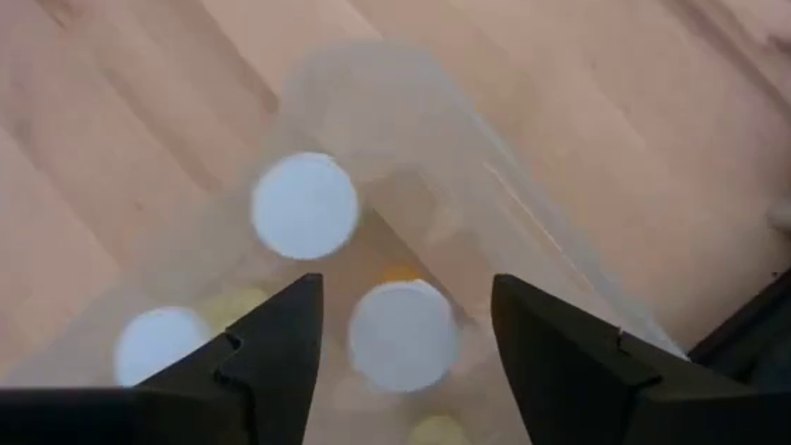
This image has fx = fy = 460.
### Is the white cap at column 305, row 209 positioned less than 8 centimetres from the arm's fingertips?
Yes

